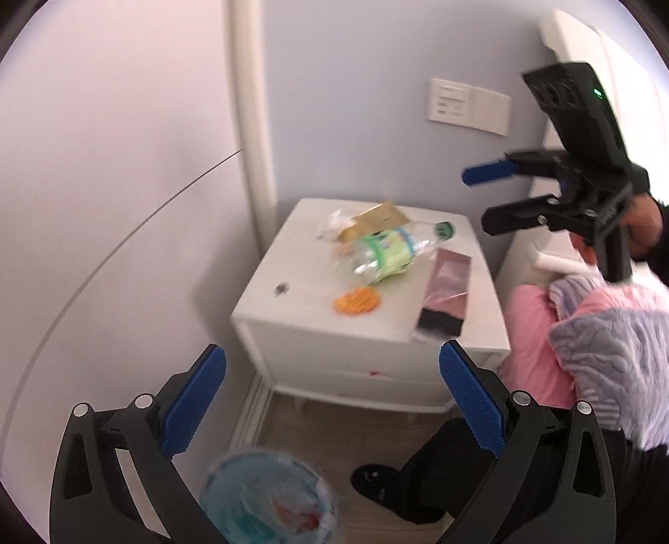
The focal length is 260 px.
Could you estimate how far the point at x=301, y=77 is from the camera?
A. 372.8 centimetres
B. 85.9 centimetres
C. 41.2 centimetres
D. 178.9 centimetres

C.

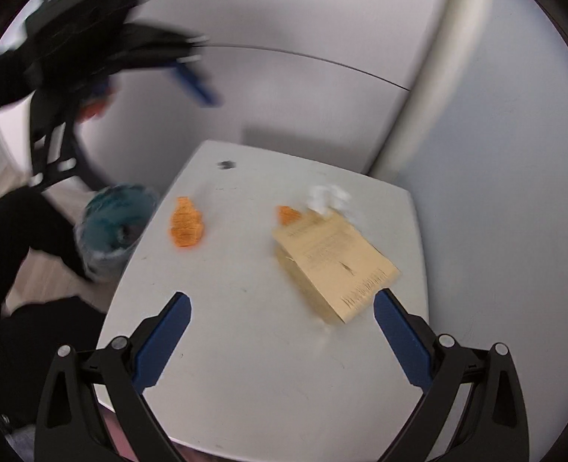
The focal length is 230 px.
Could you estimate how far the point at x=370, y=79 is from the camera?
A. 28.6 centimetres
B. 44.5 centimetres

A.

